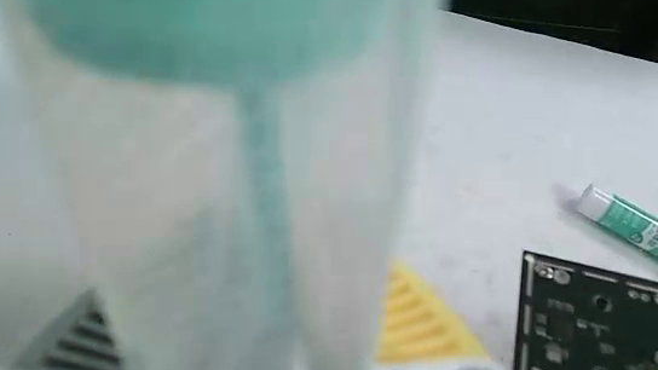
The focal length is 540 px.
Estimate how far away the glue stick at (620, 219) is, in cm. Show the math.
Actual span ≈ 2.0 cm
Edges: (613, 233), (630, 202)
Span in pixels = √((630 − 613)² + (233 − 202)²) = 35 px
Depth = focal length × actual span ÷ span in pixels = 540 × 2.0 ÷ 35 = 30.9 cm
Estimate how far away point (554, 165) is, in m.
0.34
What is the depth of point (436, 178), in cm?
32.2
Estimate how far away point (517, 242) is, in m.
0.30
